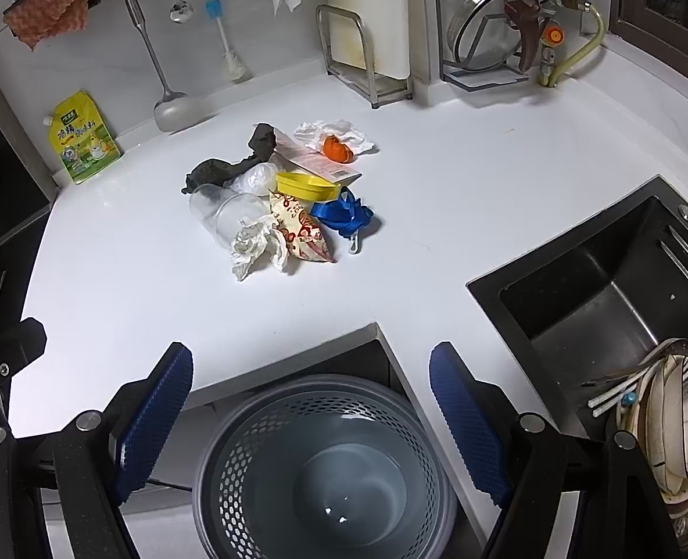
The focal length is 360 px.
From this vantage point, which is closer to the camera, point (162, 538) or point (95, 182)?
point (95, 182)

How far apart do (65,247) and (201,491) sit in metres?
0.446

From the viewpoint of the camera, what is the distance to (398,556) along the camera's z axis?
0.320 m

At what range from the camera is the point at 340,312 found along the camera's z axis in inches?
13.22

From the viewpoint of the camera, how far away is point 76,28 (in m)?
0.355

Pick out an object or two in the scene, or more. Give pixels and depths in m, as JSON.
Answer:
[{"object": "white countertop", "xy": [135, 285], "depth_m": 0.387}]

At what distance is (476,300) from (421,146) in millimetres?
258

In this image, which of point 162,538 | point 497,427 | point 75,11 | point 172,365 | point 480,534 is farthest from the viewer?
point 162,538

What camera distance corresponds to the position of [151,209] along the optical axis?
47.7 centimetres

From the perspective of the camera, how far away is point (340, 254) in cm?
37.7

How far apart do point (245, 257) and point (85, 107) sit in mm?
540

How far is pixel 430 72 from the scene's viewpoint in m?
0.511

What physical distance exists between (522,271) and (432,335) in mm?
122

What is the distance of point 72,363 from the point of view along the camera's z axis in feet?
1.073

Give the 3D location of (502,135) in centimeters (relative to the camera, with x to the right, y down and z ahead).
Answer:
(24.7, -21.5, 47.5)

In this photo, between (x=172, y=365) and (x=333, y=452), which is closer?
(x=172, y=365)

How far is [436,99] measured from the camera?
0.538m

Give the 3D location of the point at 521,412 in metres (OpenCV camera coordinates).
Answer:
(0.149, 0.110, 0.257)
